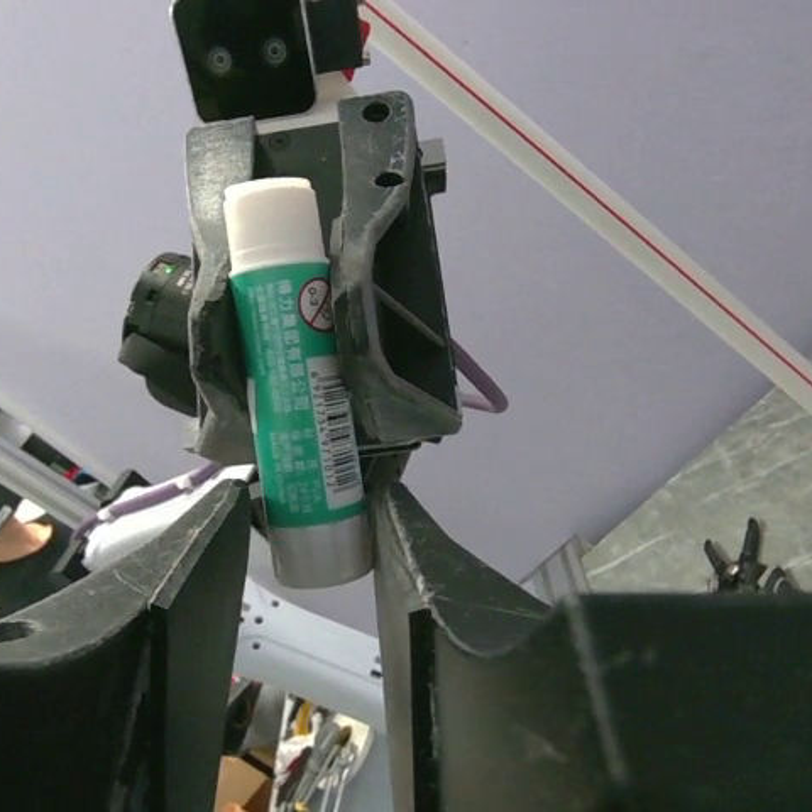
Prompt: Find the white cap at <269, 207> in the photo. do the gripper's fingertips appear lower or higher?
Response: Lower

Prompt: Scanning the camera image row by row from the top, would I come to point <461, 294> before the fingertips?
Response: Yes

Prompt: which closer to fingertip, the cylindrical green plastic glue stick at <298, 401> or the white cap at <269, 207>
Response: The cylindrical green plastic glue stick

